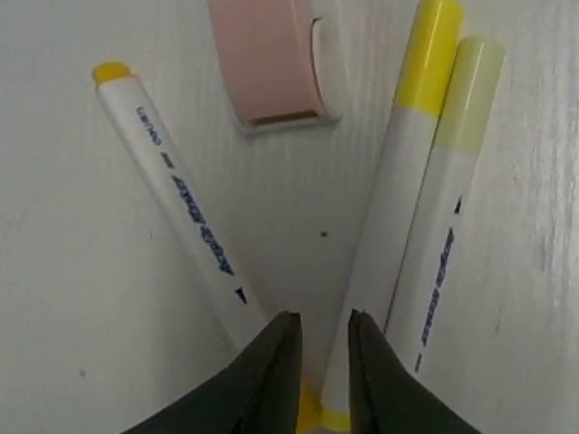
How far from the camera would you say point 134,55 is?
0.687 ft

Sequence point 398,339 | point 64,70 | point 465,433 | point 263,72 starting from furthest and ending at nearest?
point 64,70 → point 398,339 → point 263,72 → point 465,433

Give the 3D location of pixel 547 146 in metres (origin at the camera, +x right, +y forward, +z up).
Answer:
(0.070, 0.177, 0.019)

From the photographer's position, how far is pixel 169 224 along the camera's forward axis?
20.4cm

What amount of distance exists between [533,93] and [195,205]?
0.332 feet

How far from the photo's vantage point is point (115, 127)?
207mm

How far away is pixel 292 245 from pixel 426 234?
39 millimetres

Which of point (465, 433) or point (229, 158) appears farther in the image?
point (229, 158)

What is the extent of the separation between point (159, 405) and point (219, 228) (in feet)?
0.195

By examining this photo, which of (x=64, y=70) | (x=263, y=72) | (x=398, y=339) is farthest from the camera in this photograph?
(x=64, y=70)

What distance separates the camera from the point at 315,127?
19.4cm

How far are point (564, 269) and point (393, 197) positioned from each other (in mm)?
51

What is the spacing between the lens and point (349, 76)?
191 mm

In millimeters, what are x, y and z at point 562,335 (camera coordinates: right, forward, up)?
(75, 177, -33)

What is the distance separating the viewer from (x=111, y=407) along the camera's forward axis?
21.5cm

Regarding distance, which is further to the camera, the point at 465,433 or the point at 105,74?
the point at 105,74

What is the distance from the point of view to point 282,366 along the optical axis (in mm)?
112

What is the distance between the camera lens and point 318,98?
17.1 centimetres

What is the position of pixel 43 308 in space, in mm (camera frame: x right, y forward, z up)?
(-79, 221, -30)

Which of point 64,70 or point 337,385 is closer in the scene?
point 337,385

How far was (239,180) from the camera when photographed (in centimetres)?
20.1

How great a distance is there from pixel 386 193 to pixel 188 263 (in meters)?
0.063

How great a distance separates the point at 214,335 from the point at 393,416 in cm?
12.5
